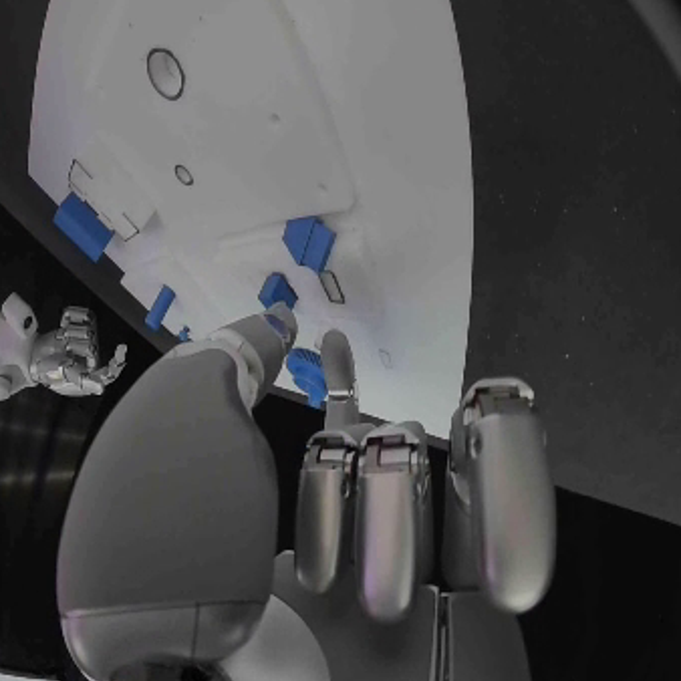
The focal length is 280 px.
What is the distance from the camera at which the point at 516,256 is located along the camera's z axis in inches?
4.66

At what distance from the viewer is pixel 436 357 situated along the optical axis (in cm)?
18.9

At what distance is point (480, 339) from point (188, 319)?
0.903 feet

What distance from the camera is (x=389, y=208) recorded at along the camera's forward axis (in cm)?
12.3

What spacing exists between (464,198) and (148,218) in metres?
0.198

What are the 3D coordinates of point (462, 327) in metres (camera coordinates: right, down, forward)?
(0.075, -0.008, 0.162)

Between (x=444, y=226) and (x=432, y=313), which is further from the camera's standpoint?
(x=432, y=313)

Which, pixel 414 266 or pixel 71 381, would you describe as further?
pixel 71 381

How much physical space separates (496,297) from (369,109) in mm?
98

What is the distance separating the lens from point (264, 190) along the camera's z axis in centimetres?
12.7

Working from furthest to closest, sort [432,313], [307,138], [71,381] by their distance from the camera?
[71,381] > [432,313] > [307,138]

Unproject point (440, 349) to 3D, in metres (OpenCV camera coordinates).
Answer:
(0.068, 0.003, 0.182)

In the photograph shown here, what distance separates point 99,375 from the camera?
26.6cm

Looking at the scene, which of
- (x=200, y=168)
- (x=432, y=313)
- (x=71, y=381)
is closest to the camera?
(x=200, y=168)

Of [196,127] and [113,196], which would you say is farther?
[113,196]

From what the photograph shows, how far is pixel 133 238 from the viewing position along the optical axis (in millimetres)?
203

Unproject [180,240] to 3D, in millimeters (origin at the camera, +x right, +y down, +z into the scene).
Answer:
(-123, -68, 188)

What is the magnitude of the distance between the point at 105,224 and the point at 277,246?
0.544 ft

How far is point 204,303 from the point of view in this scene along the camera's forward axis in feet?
0.788

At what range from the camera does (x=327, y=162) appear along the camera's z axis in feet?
0.358

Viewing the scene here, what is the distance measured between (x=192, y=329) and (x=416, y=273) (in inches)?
10.09

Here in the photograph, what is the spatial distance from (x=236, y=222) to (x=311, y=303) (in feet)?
0.212

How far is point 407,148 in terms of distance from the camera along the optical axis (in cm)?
10.1
